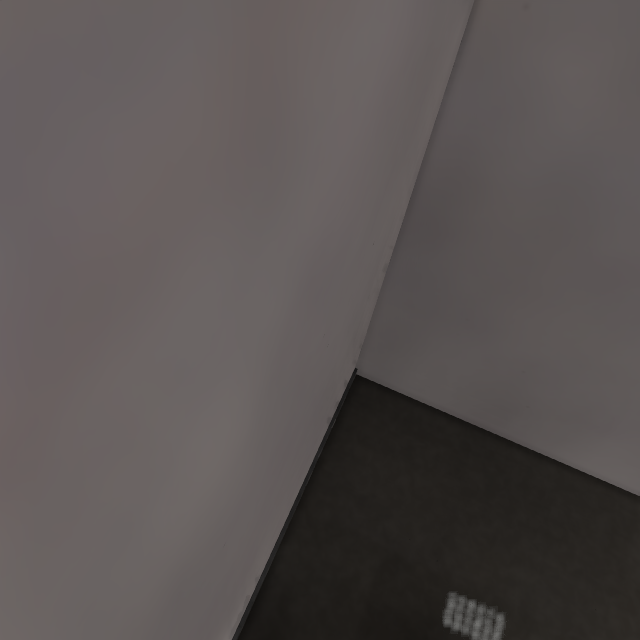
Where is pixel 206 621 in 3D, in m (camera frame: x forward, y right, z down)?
(0.830, -0.187, 0.497)

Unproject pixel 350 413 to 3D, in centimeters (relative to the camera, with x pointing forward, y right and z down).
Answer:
(211.1, 12.8, 39.2)

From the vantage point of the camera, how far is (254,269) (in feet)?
1.109

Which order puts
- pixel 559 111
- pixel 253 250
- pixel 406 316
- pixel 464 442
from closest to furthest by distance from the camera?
pixel 253 250 → pixel 559 111 → pixel 406 316 → pixel 464 442

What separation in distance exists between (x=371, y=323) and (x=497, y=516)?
2.928 ft

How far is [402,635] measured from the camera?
66.76 inches

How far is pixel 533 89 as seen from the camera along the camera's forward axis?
1012mm

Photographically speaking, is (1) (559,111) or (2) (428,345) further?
(2) (428,345)

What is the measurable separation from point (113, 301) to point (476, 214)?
4.066ft

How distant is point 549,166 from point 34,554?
1.193 m

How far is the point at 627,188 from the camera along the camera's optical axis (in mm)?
1089

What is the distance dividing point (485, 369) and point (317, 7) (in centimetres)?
168.2

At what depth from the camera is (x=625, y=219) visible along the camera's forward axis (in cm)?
114.5

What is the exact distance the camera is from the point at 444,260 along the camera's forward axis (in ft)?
4.834

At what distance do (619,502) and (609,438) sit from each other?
0.390m

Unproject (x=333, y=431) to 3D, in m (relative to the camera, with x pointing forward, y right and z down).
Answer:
(2.061, 0.055, 0.456)

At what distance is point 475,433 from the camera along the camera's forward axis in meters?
2.114

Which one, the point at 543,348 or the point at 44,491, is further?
the point at 543,348

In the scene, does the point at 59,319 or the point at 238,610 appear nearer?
the point at 59,319

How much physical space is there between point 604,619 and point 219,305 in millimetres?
2108

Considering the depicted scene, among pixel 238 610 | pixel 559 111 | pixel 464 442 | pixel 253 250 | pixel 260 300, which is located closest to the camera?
pixel 253 250

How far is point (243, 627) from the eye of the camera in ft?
5.468

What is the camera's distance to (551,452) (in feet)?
6.729
